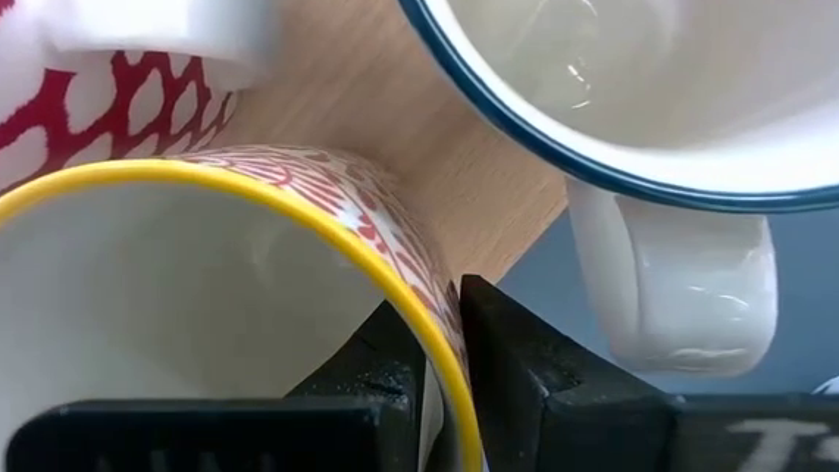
So that the arms' paths don't cross, which object should the left-hand arm in the image handle, the red-and-white mug at pixel 28,105 or the blue-rimmed white mug at pixel 645,61?
Answer: The red-and-white mug.
With equal real widths, which would appear narrower in the image: the blue-rimmed white mug at pixel 645,61 or the red-and-white mug at pixel 28,105?
Answer: The blue-rimmed white mug.
If the red-and-white mug at pixel 28,105 were moved to the other side of the blue-rimmed white mug at pixel 645,61, which way would it travel in the picture, left or right?
Answer: Right.
Someone ordered these by distance from the lens, farthest first: the red-and-white mug at pixel 28,105, then the blue-rimmed white mug at pixel 645,61. Is that wrong or correct?
Answer: Wrong.
